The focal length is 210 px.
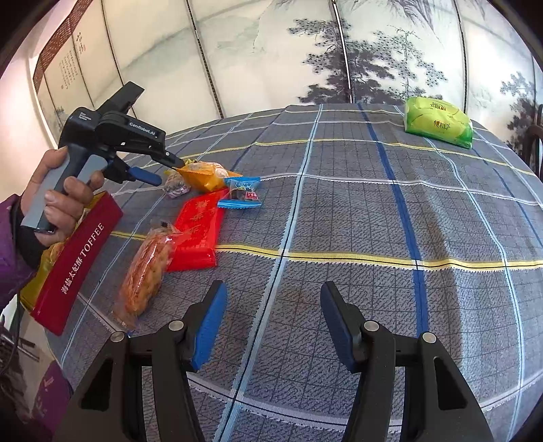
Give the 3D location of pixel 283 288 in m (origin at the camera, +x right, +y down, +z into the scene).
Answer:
(0.008, 0.040, 0.140)

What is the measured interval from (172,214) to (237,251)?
12.4 centimetres

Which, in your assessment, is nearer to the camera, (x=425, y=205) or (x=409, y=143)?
(x=425, y=205)

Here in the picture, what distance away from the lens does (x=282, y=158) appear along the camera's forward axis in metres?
0.28

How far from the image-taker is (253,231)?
186mm

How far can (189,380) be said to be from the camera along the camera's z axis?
0.10m

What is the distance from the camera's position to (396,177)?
0.20 m

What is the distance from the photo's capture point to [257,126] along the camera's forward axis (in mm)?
429

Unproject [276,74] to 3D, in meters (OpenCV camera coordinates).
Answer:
(0.014, -0.528, 0.563)

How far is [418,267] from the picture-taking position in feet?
0.40

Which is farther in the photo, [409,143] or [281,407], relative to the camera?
[409,143]

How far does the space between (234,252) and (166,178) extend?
10.01 inches

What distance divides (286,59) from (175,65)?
452 mm

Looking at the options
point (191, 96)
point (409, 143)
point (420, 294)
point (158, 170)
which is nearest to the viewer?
point (420, 294)

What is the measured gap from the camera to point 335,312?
0.284 feet

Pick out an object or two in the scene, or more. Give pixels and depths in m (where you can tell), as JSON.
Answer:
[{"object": "checked tablecloth", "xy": [373, 238], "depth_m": 0.151}, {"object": "orange pack", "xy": [204, 175], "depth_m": 0.222}, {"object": "blue candy", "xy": [243, 192], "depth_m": 0.201}, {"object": "green packet", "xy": [438, 122]}, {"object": "red pack", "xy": [199, 231], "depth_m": 0.183}, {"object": "red toffee tin", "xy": [78, 262]}]

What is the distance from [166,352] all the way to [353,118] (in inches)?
18.12

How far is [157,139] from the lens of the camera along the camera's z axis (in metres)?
0.19
